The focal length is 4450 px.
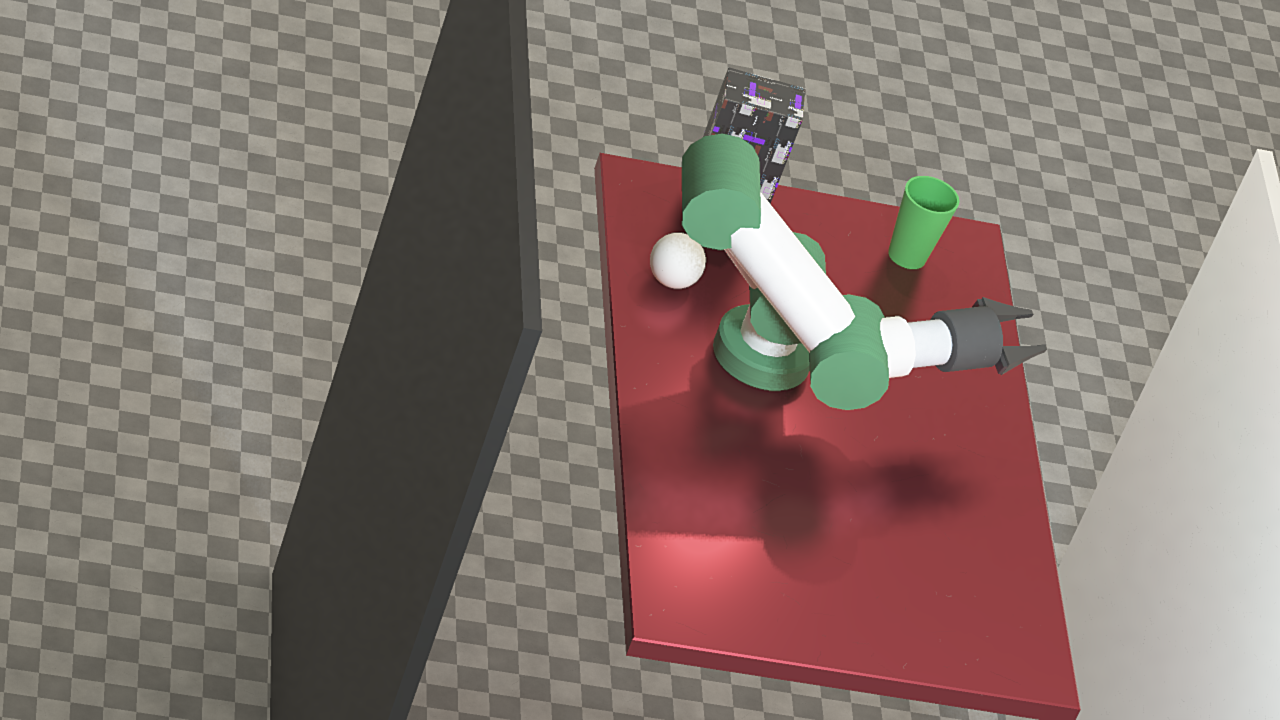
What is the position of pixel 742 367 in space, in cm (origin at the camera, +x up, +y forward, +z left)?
(-0.9, 524.5, -12.1)

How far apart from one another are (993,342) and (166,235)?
1657 mm

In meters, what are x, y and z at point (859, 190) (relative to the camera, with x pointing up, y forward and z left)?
(0.265, 6.960, -0.343)

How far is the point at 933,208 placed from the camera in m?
5.50

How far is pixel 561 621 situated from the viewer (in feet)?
19.94

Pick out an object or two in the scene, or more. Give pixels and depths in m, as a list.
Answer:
- cup [921,220]: 5.444 m

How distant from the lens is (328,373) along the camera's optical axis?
20.725ft

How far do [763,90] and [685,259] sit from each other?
242 millimetres

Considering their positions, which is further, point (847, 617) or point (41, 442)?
point (41, 442)

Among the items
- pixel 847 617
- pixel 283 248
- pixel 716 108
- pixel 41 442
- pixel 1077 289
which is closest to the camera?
pixel 847 617

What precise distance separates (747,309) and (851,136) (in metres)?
1.79

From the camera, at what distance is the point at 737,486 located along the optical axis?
512.5 cm

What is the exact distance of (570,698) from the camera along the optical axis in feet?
19.61

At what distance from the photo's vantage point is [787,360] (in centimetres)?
525.9

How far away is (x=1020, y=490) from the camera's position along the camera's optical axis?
17.243 ft

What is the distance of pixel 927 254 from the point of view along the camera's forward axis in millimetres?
5496

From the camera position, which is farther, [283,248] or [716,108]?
[283,248]

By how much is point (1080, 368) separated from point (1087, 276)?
0.23 m
